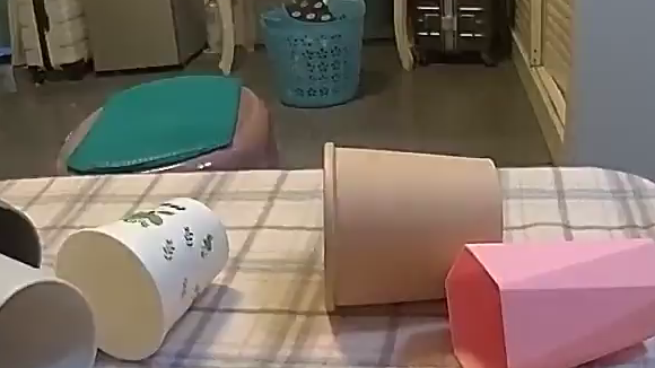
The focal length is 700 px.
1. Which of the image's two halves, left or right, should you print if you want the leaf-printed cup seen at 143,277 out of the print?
Right.
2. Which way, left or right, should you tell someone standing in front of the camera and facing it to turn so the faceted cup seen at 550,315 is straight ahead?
Left.
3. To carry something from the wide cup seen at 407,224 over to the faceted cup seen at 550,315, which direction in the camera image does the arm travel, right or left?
Right.
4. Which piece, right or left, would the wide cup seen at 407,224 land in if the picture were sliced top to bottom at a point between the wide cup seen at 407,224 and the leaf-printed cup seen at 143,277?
Right.
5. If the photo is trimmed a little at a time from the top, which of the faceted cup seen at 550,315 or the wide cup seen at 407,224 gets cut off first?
The wide cup.
